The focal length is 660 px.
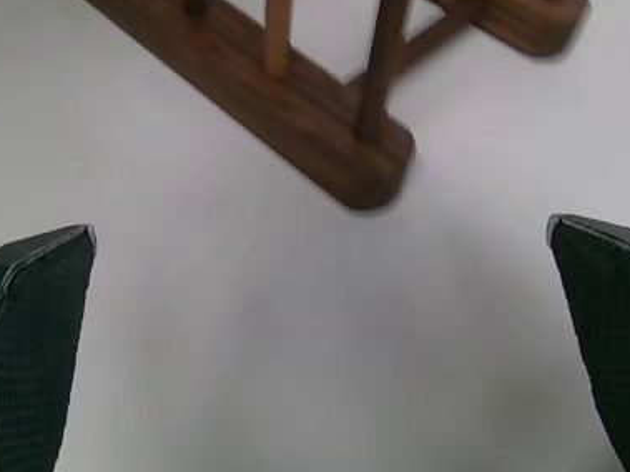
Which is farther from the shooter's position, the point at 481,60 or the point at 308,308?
the point at 481,60

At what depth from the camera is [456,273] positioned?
0.187 metres

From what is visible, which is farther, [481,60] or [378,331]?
[481,60]

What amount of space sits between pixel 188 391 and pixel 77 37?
0.146 meters

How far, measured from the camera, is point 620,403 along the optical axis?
0.287ft

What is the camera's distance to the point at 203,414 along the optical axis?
0.157 metres

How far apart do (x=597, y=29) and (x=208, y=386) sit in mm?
204

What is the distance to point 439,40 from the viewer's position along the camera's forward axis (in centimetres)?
24.0

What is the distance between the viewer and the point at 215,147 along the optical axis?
0.687ft

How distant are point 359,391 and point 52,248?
3.97 inches

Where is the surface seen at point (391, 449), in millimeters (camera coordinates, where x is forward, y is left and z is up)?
(158, -18, -50)

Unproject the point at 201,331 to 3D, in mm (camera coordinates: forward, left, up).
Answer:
(169, 29, -25)

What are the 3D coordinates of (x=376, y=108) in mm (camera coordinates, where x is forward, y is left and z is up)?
(183, -17, 35)

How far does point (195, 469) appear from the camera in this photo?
0.150 metres

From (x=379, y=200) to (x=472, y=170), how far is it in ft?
0.115

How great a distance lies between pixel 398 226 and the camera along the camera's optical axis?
0.197 m

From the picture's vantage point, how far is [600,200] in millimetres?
205

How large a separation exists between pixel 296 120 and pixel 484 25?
0.098 metres

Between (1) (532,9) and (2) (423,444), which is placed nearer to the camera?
(2) (423,444)

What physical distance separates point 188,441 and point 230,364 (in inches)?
0.84

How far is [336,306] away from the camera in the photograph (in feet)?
0.587
